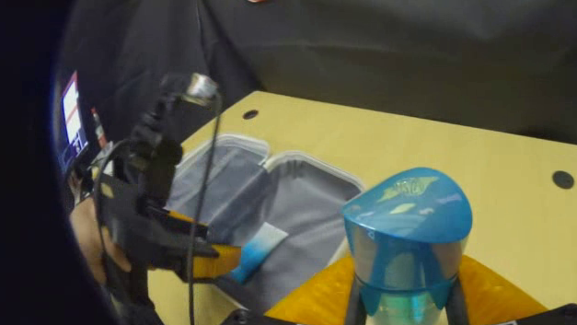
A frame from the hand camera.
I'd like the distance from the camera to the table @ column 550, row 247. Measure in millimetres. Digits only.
314

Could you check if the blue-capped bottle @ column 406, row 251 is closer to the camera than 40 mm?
No

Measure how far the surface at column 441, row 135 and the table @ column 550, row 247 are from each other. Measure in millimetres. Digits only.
368

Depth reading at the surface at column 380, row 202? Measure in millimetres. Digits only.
95

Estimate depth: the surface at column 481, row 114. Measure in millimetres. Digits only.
590

